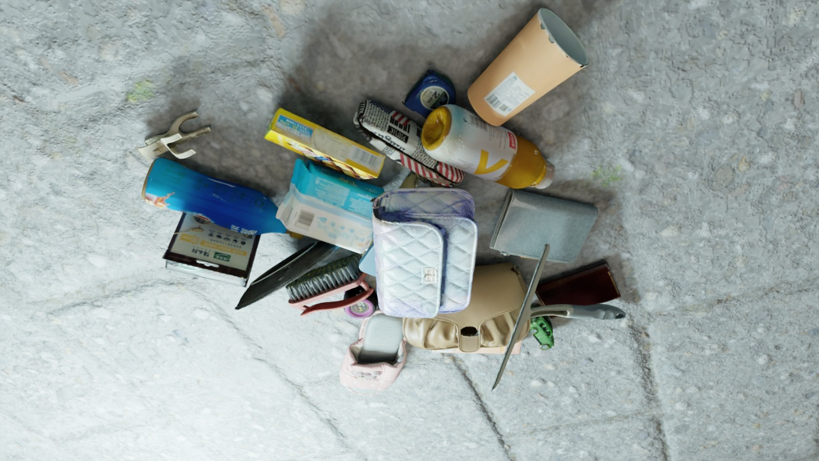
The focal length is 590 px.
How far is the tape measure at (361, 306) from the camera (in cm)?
96.5
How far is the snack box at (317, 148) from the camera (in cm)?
73.0
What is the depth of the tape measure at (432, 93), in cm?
70.9
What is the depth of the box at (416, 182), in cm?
84.6
